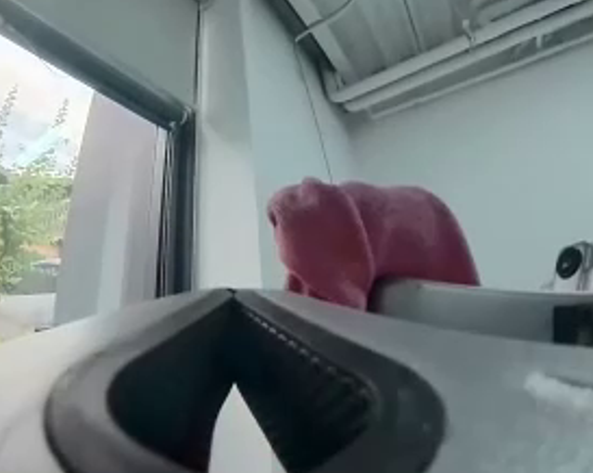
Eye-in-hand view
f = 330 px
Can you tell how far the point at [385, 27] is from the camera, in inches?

75.9 inches

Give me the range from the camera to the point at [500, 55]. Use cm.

194.1 centimetres

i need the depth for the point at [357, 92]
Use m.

2.020 metres

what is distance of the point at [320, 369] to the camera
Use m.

0.088 metres

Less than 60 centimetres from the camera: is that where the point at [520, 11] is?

no

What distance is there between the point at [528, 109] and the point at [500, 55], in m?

0.435 metres

